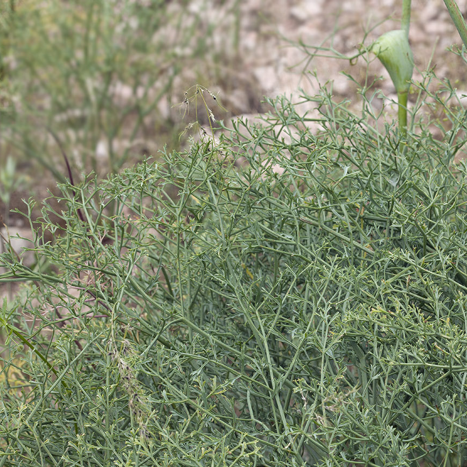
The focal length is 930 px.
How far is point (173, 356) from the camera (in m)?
0.744
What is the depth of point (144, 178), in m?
0.792
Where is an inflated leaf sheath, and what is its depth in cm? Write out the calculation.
Pixel: (395, 57)
Endpoints: (388, 32), (405, 91)
Span in pixels = √((405 - 388)² + (91 - 32)²) = 61 px
Real span ≈ 6.4 cm
Depth = focal length · real span / span in pixels = 930 · 6.4 / 61 = 97.6 cm
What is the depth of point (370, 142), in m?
0.869
